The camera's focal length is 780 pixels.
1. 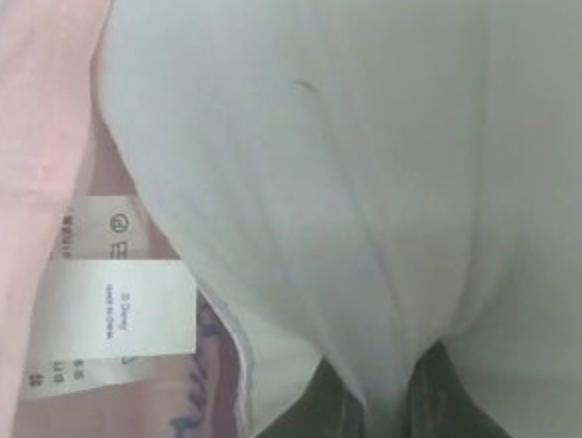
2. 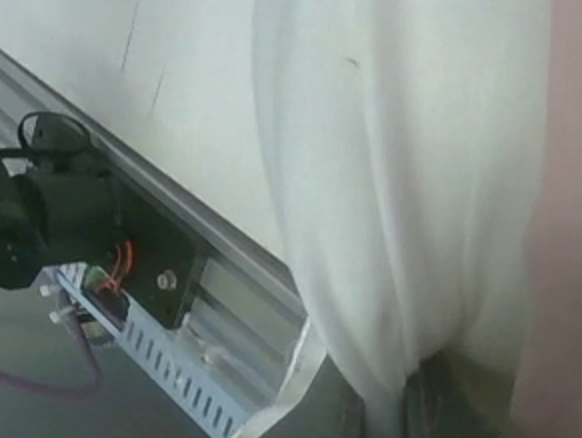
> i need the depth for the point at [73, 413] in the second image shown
The point at [73, 413] in the second image shown lies at roughly 0.638 m from the camera.
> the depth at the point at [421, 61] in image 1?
The estimated depth of the point at [421, 61] in image 1 from the camera is 0.161 m.
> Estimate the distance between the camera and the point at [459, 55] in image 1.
Measured from the camera, the point at [459, 55] in image 1 is 0.161 m away.
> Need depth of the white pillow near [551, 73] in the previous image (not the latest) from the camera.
The image puts the white pillow near [551, 73] in the previous image (not the latest) at a depth of 0.160 m.
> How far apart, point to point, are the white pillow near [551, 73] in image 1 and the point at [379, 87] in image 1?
The estimated distance from the point at [379, 87] in image 1 to the white pillow near [551, 73] in image 1 is 0.037 m.
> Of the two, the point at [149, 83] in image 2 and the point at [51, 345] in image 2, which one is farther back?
Comparing the point at [149, 83] in image 2 with the point at [51, 345] in image 2, the object at greater depth is the point at [51, 345] in image 2.
